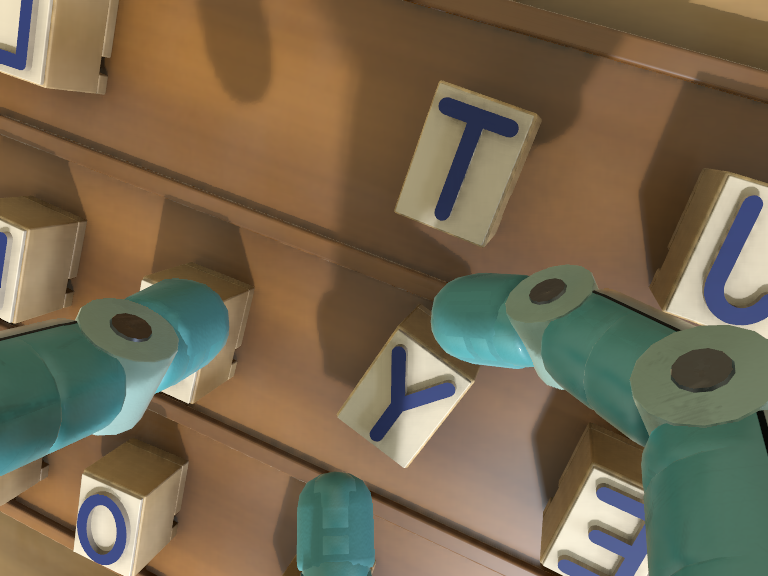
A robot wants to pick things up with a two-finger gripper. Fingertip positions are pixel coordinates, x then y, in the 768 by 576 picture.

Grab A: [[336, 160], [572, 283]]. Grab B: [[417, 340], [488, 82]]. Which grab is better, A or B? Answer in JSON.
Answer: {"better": "A", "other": "blocked"}

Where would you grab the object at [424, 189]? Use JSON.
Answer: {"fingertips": [[389, 131], [563, 197]]}

